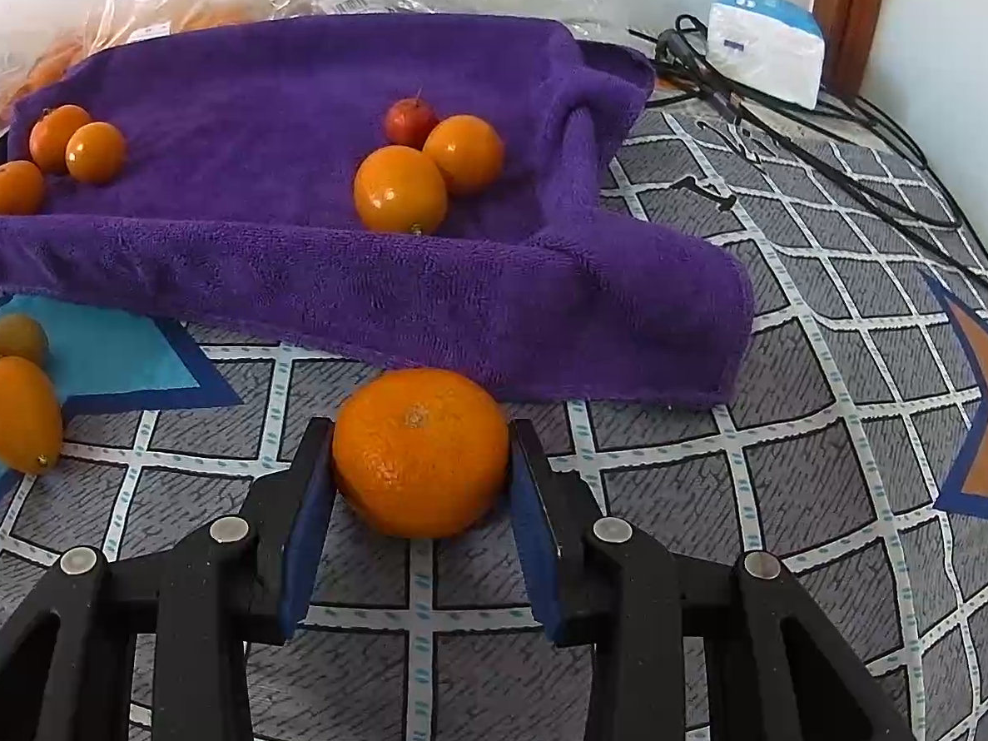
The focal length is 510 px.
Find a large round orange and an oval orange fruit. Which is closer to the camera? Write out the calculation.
Large round orange: at (421, 440), depth: about 10.0 cm
Oval orange fruit: at (463, 146), depth: about 17.8 cm
Compare the depths: 10.0 < 17.8
Closer: large round orange
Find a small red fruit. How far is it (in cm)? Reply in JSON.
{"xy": [408, 120], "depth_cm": 21.0}
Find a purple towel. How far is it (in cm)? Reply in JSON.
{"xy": [537, 293], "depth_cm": 12.5}
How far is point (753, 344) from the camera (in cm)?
13.8
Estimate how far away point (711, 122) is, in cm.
23.7
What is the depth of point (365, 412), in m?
0.106
